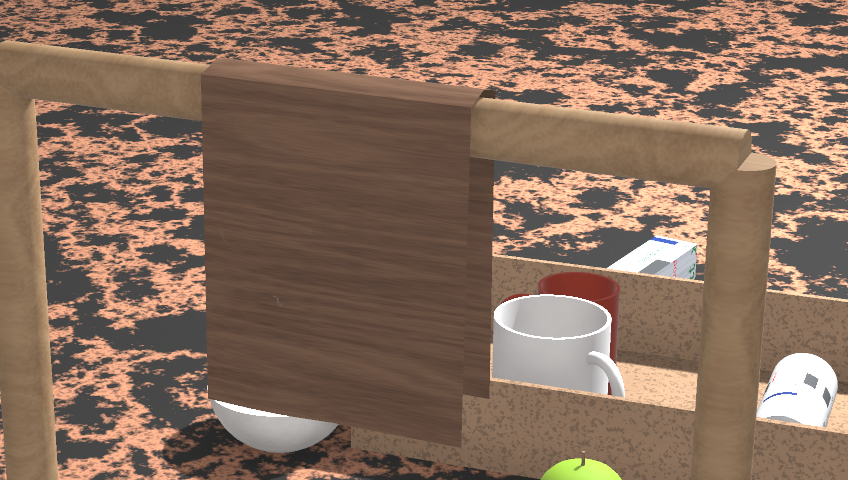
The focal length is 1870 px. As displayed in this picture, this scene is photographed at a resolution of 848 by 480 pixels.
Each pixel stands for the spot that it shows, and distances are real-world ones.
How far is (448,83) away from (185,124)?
15.01 inches

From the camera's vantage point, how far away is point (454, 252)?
84.5cm

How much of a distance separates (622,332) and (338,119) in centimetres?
81.9

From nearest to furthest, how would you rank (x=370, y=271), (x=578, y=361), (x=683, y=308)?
1. (x=370, y=271)
2. (x=578, y=361)
3. (x=683, y=308)

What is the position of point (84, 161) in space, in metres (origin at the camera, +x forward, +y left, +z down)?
(2.132, 0.387, -0.090)

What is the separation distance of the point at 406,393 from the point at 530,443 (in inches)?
21.16

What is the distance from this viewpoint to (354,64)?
2.553m

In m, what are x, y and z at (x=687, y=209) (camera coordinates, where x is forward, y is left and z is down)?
(1.998, -0.282, -0.033)

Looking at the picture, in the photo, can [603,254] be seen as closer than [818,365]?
No

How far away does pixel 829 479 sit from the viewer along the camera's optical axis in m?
1.332

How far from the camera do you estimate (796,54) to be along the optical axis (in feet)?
8.642

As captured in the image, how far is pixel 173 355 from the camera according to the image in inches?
63.69

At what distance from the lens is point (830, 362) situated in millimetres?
1574

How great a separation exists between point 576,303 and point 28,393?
60.2 cm

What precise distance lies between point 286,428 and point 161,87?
565 mm

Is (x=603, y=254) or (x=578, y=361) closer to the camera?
(x=578, y=361)

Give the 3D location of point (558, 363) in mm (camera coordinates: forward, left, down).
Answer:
(1408, -101, 93)

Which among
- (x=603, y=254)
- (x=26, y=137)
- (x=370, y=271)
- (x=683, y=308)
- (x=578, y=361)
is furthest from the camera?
(x=603, y=254)

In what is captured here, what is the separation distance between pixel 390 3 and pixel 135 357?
1.389 metres

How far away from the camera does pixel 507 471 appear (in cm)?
141.5

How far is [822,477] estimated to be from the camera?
1.333 m

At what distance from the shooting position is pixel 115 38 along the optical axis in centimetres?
267.5
